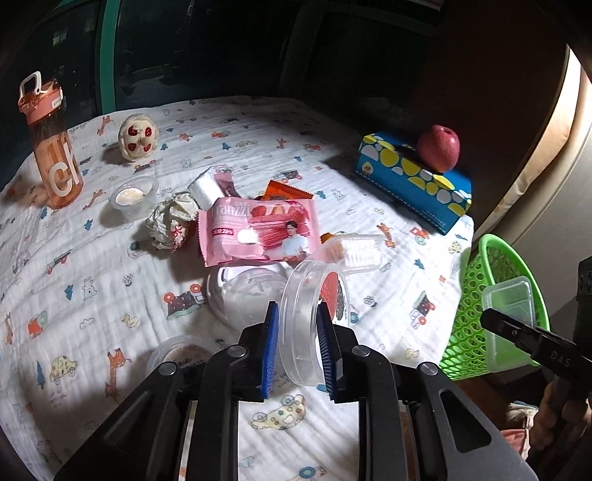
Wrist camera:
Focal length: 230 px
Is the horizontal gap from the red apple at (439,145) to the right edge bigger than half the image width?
no

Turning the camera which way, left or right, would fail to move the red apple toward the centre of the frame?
left

